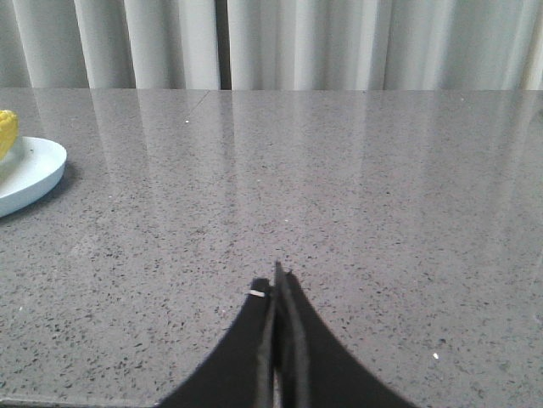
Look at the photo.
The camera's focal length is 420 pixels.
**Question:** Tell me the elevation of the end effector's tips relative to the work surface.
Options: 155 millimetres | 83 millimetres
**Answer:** 83 millimetres

